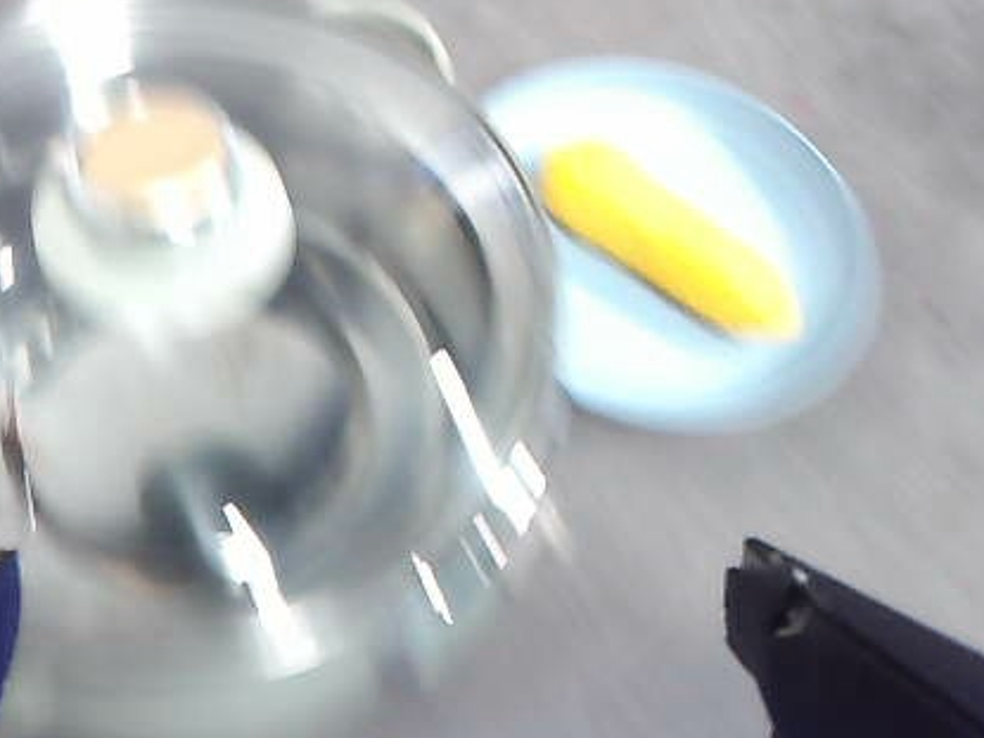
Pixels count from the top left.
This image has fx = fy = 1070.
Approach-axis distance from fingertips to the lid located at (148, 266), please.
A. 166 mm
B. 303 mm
A
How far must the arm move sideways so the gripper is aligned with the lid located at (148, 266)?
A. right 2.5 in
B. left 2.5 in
B
